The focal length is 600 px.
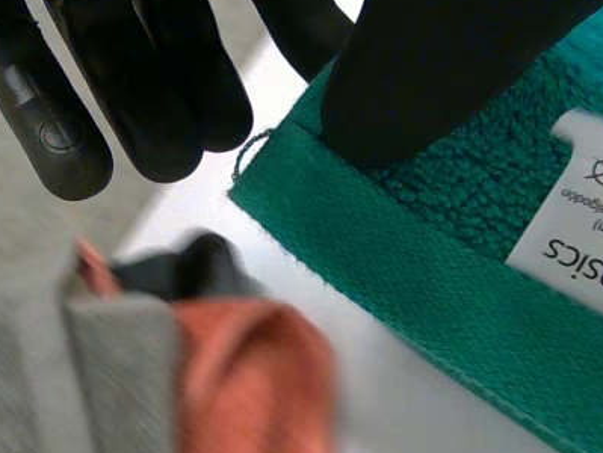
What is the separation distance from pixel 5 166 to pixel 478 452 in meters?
0.457

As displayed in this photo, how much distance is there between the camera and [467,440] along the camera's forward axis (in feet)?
0.684

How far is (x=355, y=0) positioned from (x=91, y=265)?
11.66 inches

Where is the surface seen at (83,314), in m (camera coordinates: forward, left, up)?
(0.247, 0.093, -0.038)

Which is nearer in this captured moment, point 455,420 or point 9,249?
point 455,420

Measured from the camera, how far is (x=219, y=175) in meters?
0.485

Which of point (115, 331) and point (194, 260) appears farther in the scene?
point (194, 260)

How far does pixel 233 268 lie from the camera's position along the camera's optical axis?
1.015ft

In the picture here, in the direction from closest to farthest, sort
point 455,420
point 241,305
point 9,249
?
point 455,420, point 241,305, point 9,249

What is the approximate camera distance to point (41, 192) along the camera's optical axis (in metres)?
0.524

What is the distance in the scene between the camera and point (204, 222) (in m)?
0.455

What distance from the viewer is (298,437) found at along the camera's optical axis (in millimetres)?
244

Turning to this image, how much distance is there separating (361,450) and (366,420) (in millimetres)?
11

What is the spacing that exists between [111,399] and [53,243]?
1.176 feet

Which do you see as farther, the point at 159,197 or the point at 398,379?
the point at 159,197

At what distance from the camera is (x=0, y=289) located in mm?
252

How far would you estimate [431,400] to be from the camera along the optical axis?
22.5 centimetres

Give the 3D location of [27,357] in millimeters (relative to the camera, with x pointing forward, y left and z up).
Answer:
(231, 110, -53)

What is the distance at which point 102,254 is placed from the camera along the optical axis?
56.6 centimetres

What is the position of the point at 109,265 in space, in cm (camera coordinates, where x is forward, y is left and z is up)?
(36.4, 12.1, -2.4)

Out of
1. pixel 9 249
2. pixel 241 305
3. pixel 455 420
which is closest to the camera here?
pixel 455 420

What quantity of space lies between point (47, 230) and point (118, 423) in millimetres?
365
